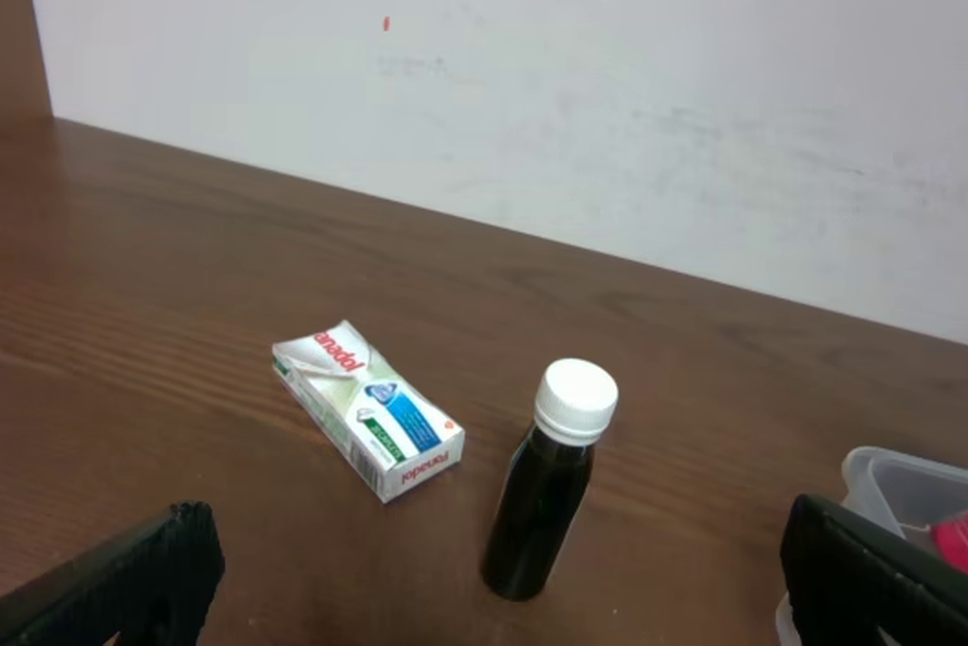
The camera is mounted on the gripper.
Query: Where is the smooth white Panadol packet located with respect to the camera? Answer as x, y, z in centimeters, with axes x right, y down, z forward.
Result: (-4.5, 5.8, 29.5)
